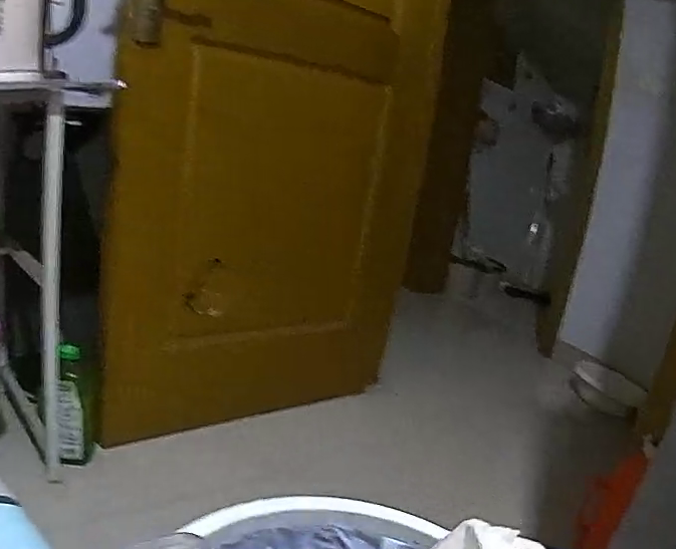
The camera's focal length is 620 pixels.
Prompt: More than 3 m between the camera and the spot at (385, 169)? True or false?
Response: False.

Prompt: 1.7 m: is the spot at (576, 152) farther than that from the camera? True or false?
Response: True.

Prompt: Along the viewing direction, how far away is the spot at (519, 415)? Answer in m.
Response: 1.87 m.

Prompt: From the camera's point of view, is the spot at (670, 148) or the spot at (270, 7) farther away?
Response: The spot at (670, 148).

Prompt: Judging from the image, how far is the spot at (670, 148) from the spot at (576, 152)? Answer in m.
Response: 1.53 m.

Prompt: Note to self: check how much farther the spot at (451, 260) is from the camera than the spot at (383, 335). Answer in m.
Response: 1.50 m.

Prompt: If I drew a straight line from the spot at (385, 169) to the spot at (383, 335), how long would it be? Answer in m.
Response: 0.47 m.

